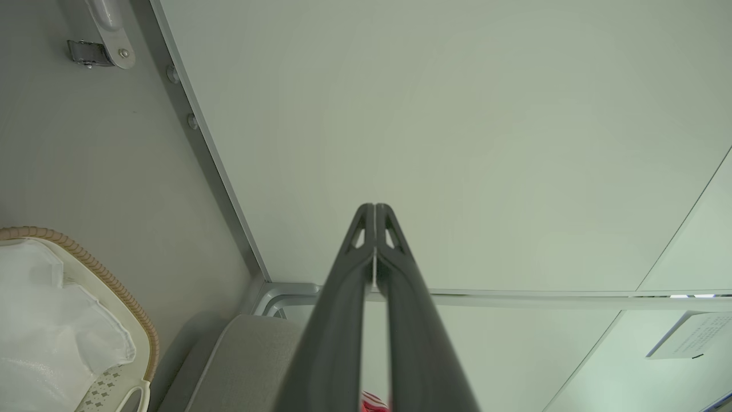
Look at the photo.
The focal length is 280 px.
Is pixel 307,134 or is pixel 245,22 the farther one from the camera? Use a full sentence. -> In this photo, of pixel 307,134 and pixel 245,22, the more distant one is pixel 307,134.
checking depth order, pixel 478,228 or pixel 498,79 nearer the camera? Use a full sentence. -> Between pixel 478,228 and pixel 498,79, the one closer to the camera is pixel 498,79.
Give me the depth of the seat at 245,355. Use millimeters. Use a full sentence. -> From where the picture was taken, the seat at 245,355 is about 579 mm away.
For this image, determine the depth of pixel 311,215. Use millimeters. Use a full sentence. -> As far as I can tell, pixel 311,215 is 753 mm from the camera.
